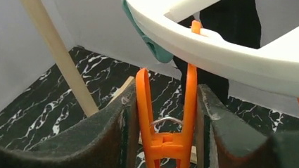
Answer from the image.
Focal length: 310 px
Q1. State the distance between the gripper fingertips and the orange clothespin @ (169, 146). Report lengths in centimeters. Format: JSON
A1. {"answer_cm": 2.9}

